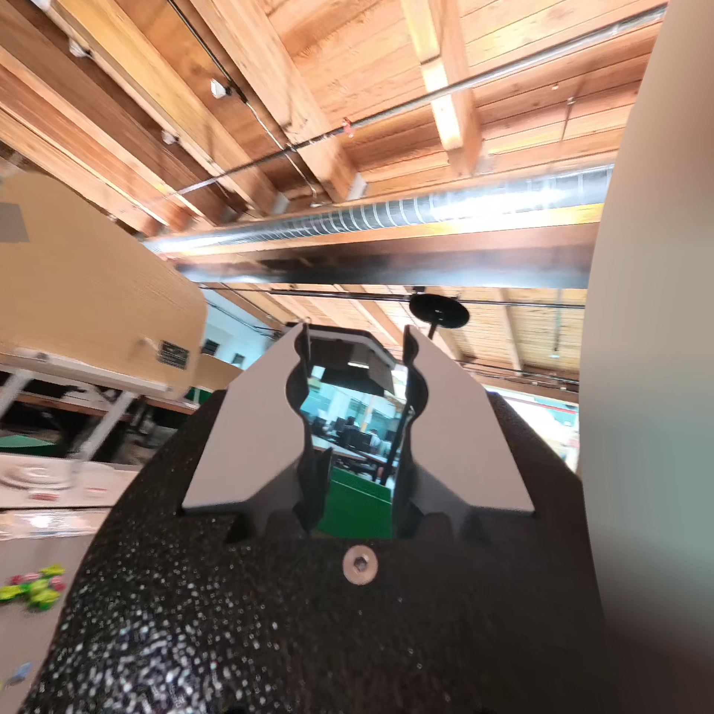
what depth is point (538, 214) at
Roughly is fine. Write numbers in words.
Two hundred eighteen centimetres.

How far from the camera would you say point (18, 415) is? Roughly is fine. Write numbers in words.
One hundred twenty-four centimetres.

Depth-wise, point (485, 206) or point (66, 211): which comes first?
Point (66, 211).

distance from camera to point (269, 391)? Roughly is fine. Write numbers in words.
Nine centimetres.

Guess how far point (556, 41) is from the lens. Roughly is fine. Write numbers in words.
One hundred seventy-three centimetres.

I'd like the distance from the camera to point (241, 57). Roughly is fine. Write numbers in words.
Two hundred six centimetres.

